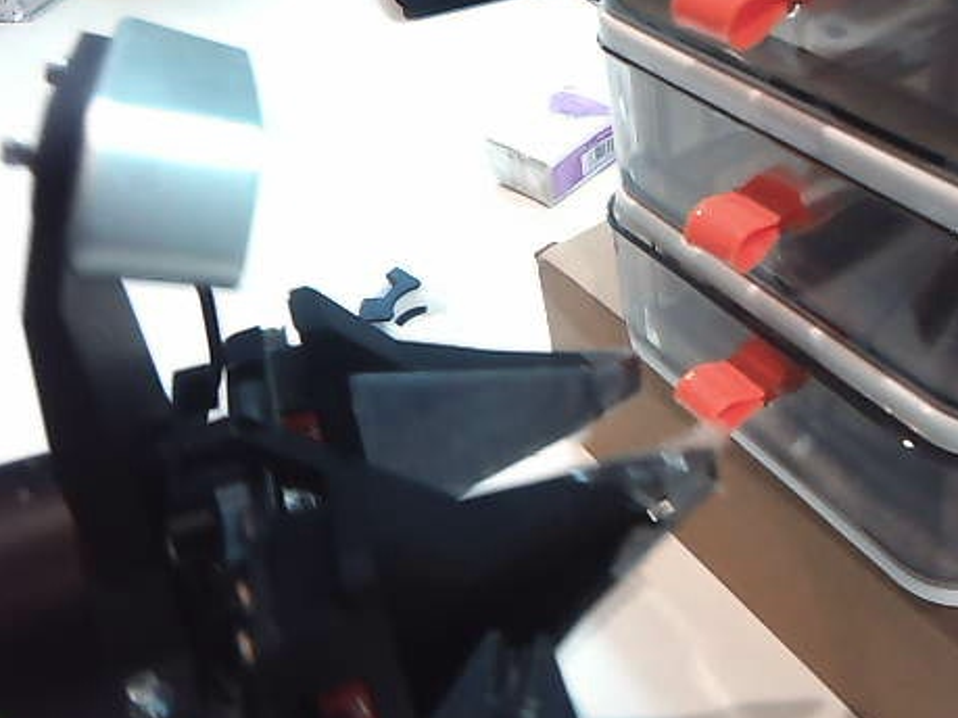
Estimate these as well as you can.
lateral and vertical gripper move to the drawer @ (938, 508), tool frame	right: 7.7 centimeters, down: 6.0 centimeters
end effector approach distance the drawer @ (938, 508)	8.9 centimeters
